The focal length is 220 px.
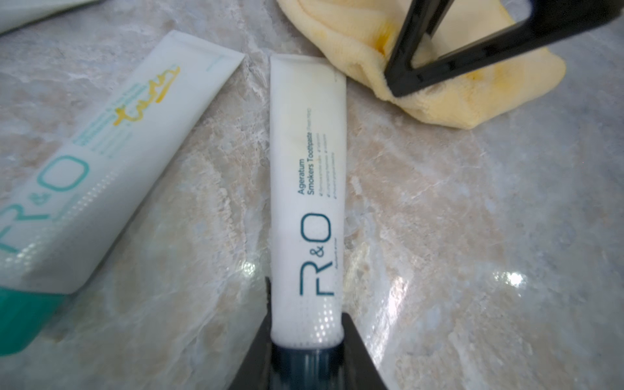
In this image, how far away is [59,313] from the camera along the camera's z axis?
0.090 m

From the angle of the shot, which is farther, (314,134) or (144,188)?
(314,134)

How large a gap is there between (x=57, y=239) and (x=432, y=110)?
0.177 metres

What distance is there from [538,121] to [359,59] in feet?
0.463

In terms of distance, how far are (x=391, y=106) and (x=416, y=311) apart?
0.114 metres

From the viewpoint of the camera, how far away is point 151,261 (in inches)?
3.93

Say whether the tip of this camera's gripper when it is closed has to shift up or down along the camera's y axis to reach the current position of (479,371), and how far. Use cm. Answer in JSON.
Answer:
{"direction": "down", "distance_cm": 2.9}

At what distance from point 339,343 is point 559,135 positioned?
0.673ft

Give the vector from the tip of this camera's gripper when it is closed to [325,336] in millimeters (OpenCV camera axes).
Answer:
(5, -7, -24)

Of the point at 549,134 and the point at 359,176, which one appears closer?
the point at 359,176

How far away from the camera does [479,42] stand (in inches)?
3.71

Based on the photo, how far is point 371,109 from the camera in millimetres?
140

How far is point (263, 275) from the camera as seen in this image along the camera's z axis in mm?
104

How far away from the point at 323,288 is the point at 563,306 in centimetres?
14.3

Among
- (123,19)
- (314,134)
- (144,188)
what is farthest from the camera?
(123,19)

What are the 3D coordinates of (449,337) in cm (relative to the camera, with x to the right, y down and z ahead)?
(6.9, 6.5, 10.7)

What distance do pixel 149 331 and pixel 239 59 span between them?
140 millimetres

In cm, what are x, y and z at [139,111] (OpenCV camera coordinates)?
(-7.7, -3.5, 9.9)

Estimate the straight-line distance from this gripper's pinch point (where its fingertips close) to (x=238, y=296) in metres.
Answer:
0.033

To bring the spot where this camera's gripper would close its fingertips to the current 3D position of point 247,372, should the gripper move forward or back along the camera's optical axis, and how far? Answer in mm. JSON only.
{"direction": "back", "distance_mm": 33}

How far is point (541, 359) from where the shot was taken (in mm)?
110

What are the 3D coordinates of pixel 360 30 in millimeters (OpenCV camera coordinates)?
(32, -95, 135)

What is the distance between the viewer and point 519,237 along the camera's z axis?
0.128m

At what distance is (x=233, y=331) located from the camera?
0.096 metres

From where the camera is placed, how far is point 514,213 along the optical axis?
0.433ft

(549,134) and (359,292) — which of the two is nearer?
(359,292)

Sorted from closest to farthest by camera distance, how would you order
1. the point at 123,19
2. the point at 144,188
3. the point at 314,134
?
the point at 144,188 → the point at 314,134 → the point at 123,19
